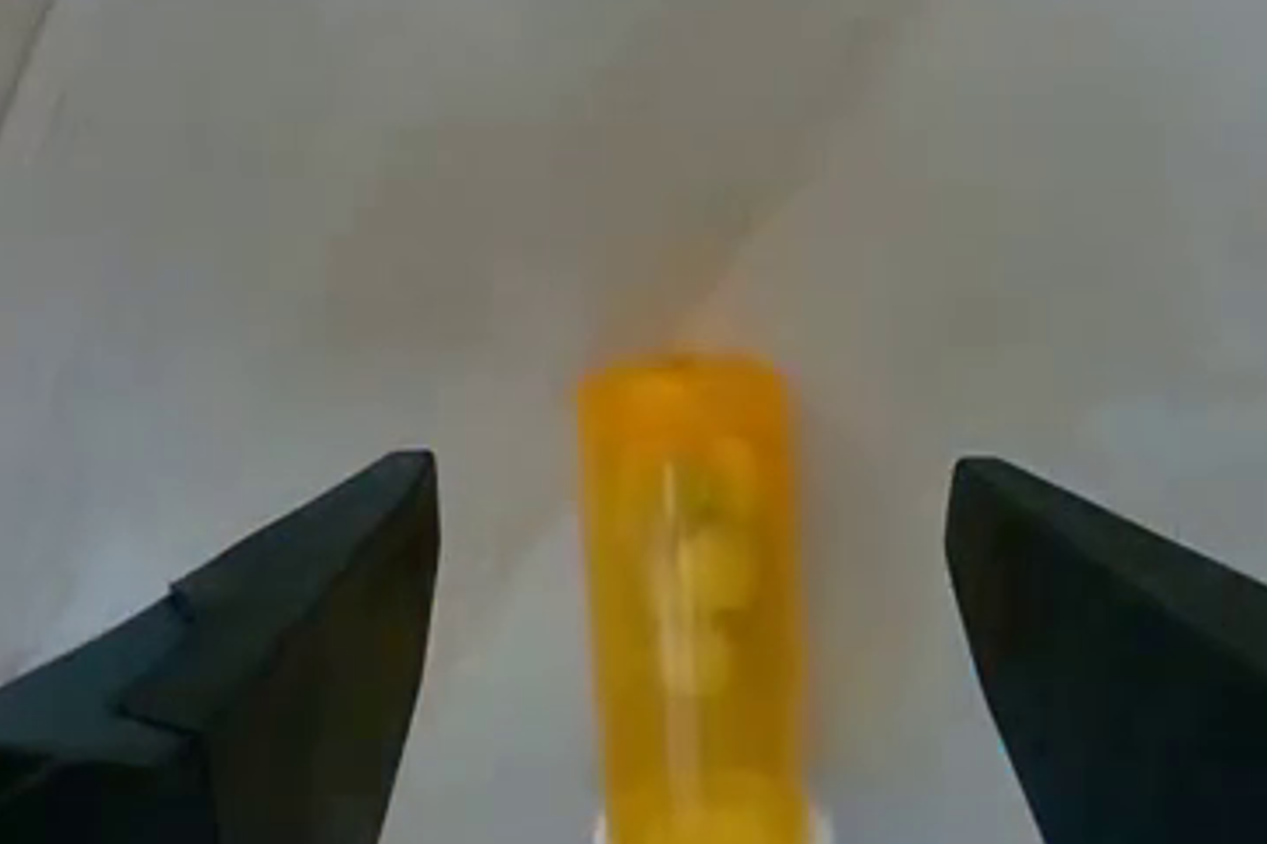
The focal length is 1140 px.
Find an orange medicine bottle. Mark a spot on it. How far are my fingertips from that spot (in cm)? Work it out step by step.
Where the fingertips would meet: pixel (718, 512), depth ≈ 11.0 cm
Orange medicine bottle: pixel (712, 828), depth ≈ 13.1 cm
Forward = object depth - fingertip depth = 13.1 - 11.0 = 2.1 cm
Right of the fingertips ≈ 0.1 cm
Down from the fingertips ≈ 4.1 cm
Total distance = √(forward² + right² + down²) = √(2.1² + 0.1² + 4.1²) = 4.6 cm
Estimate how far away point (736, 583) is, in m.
0.13
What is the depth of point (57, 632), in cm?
15.7
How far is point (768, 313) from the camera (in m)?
0.14
